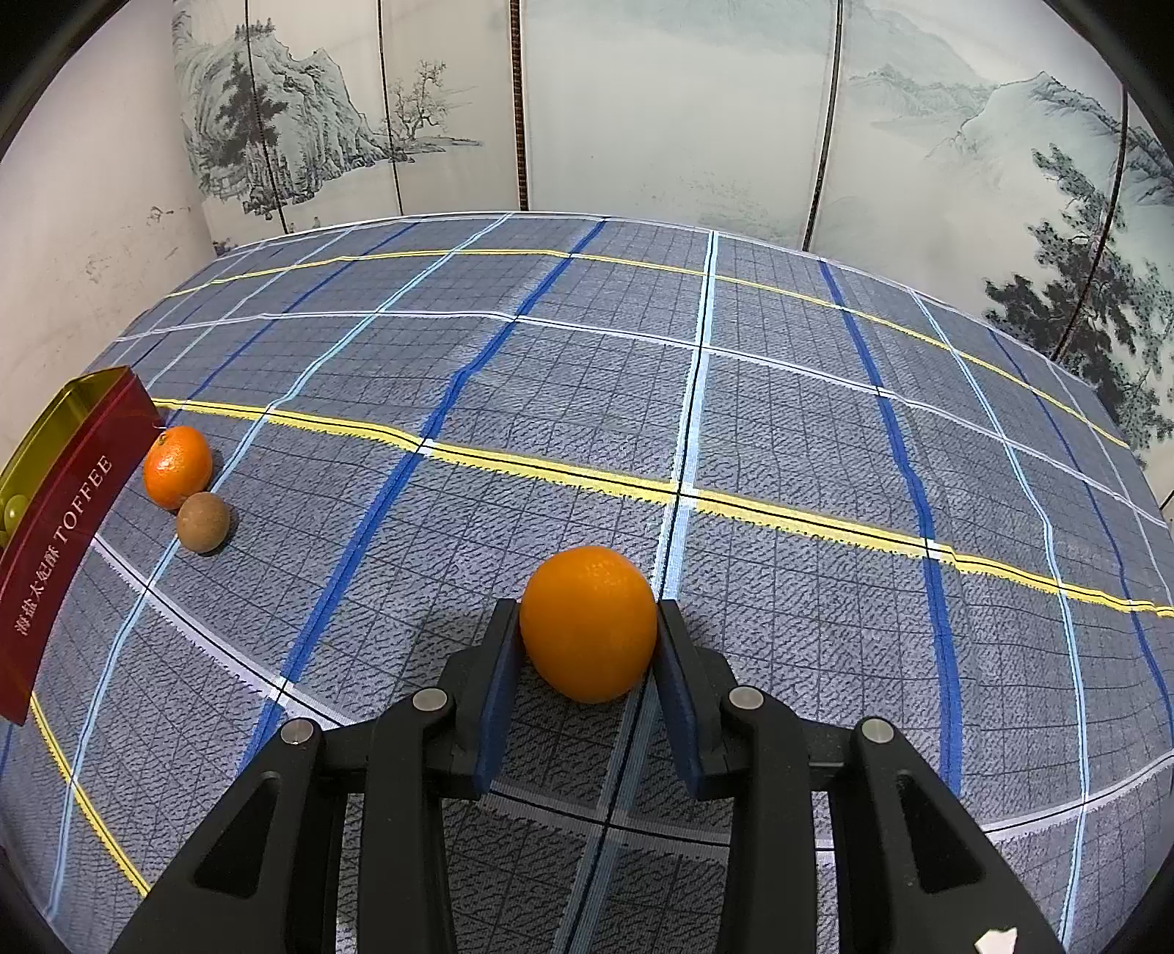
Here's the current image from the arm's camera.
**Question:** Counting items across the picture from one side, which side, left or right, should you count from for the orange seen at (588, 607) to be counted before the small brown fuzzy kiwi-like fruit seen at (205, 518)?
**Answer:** right

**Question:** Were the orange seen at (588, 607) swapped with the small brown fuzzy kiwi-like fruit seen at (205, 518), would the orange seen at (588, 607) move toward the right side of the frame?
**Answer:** no

